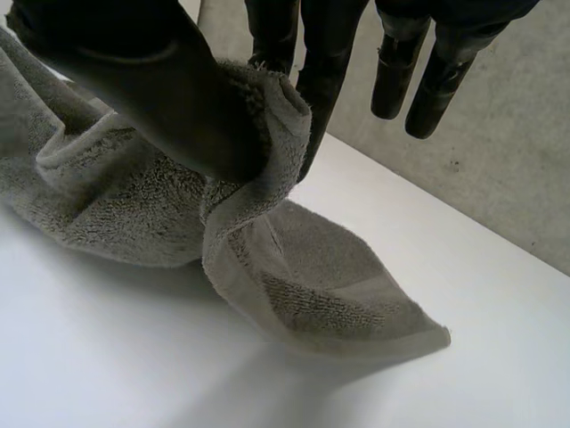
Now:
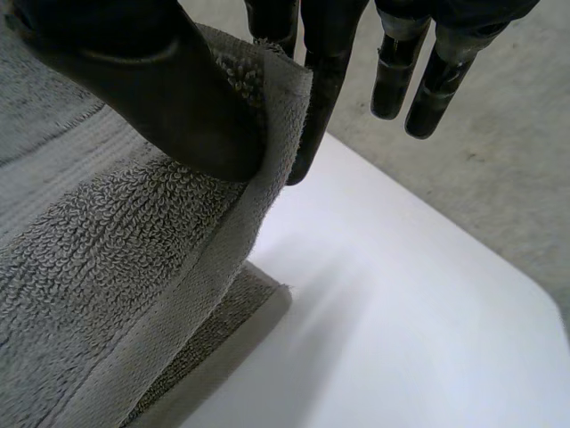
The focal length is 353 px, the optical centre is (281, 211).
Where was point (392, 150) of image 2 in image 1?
[490, 204]
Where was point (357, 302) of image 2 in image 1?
[488, 362]
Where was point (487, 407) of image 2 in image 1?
out of view
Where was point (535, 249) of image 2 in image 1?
out of view
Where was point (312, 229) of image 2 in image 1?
[432, 290]
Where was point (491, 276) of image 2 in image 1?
out of view
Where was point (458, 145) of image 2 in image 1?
[562, 199]
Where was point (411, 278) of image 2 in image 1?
[533, 336]
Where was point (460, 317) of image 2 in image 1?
out of view
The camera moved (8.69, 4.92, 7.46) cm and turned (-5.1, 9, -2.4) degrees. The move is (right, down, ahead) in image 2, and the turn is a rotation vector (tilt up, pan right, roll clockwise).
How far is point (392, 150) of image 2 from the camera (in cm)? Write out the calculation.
In image 1: (490, 204)
Lens distortion: small
Corrected for the turn = (490, 204) rotated by (5.1, -9, 2.4) degrees = (422, 181)
Parallax in y = 181 − 150 = 31 px
Pixels from centre = 181 − 211 = -30 px
Depth = (focal length × move down − pixels from centre × move ahead) / parallax = (353 × 4.92 − (-30) × 7.46) / 31 = (1736.76 − (-223.8)) / 31 = 1960.56 / 31 = 63.2 cm
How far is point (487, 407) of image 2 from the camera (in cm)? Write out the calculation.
In image 1: out of view, so can't triangulate
Estimated depth ≈ 37.6 cm
